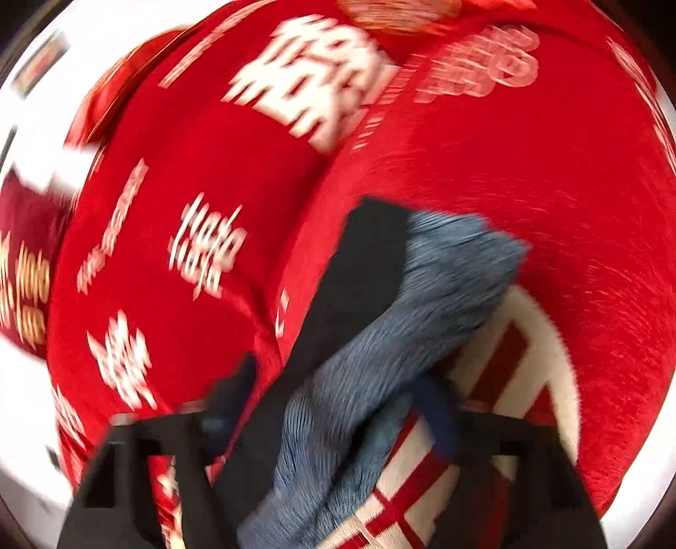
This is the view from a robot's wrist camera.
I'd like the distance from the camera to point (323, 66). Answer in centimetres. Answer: ~38.8 centimetres
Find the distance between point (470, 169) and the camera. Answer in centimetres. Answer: ~16.5 centimetres
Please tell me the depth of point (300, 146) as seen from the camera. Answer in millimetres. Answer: ~413 millimetres
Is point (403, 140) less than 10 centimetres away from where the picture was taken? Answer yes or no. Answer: No
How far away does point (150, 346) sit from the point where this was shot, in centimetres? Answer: ~42.2 centimetres
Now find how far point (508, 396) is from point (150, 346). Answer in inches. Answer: ~22.0 inches
